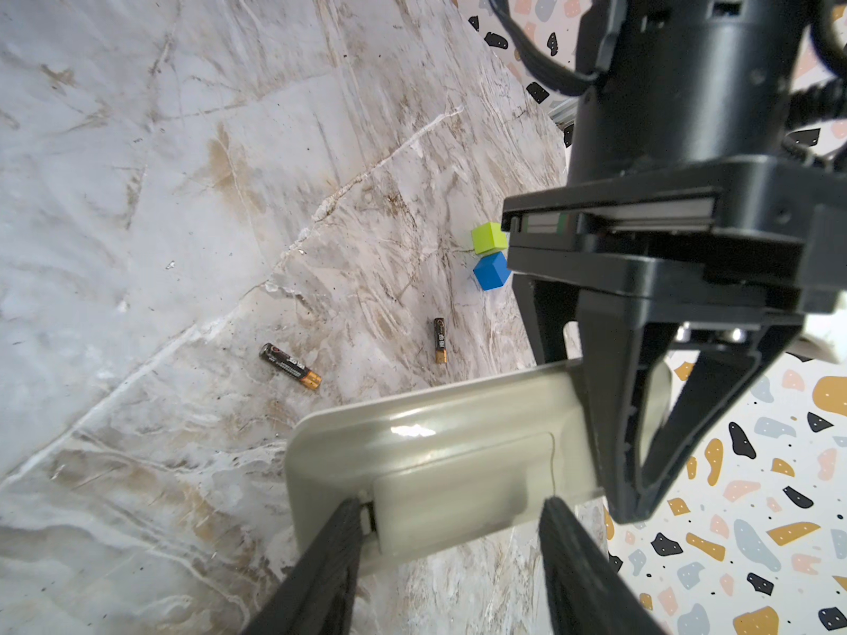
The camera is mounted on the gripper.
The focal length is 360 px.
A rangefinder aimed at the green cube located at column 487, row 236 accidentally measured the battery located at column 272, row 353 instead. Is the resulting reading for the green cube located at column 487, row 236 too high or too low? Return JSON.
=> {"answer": "too low"}
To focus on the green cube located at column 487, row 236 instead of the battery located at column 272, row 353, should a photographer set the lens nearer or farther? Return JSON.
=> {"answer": "farther"}
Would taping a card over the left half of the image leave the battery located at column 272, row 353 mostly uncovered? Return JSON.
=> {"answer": "no"}
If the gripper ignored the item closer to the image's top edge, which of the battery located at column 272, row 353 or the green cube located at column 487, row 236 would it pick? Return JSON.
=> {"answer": "the battery"}
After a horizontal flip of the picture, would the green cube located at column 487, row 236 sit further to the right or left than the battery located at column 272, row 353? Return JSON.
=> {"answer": "left"}
